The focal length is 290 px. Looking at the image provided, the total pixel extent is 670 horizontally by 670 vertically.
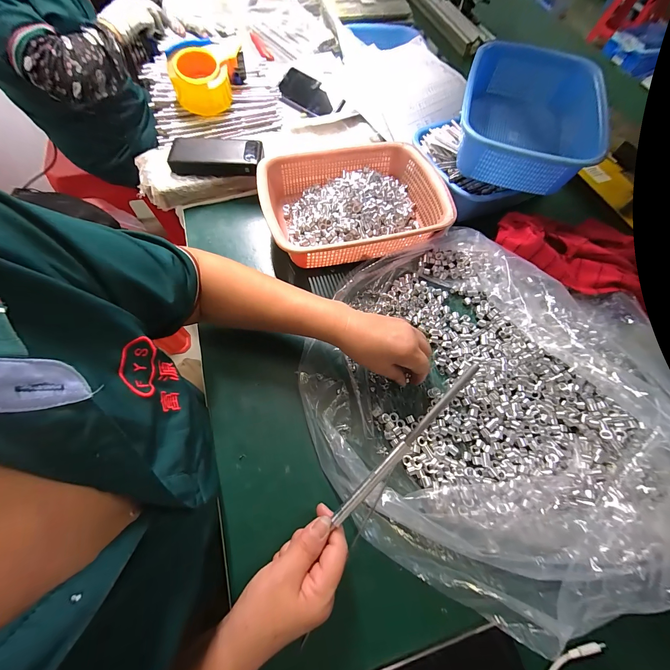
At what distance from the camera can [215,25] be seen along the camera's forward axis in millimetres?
742

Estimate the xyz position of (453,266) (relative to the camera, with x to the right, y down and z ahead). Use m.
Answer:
(0.201, -0.115, 0.484)

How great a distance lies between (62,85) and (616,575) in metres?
1.151

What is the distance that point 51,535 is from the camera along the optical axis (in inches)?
5.82

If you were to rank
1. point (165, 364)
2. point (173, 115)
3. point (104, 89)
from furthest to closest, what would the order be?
1. point (104, 89)
2. point (173, 115)
3. point (165, 364)

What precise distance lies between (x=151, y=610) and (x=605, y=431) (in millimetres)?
497

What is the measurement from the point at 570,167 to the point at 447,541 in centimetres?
51.1

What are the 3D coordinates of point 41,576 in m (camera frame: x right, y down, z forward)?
(-0.144, 0.119, 0.141)

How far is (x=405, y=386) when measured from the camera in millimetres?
400

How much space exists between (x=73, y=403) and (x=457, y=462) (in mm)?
372

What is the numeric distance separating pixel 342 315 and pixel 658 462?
1.344ft

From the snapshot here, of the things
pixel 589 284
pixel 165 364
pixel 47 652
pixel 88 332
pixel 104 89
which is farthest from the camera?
pixel 104 89

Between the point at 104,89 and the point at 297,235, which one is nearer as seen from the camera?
the point at 297,235

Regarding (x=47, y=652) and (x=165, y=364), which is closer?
(x=47, y=652)

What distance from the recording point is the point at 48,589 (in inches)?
5.59

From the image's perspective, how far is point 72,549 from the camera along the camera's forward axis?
0.512 ft

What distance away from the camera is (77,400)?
0.491 feet

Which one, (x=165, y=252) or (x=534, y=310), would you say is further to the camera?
(x=534, y=310)

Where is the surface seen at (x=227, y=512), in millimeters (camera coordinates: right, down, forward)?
(-123, 203, 327)

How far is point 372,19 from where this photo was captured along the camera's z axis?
29.18 inches

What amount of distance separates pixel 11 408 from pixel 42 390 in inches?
0.48

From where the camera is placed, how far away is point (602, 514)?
30.3cm

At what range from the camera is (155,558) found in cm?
19.2
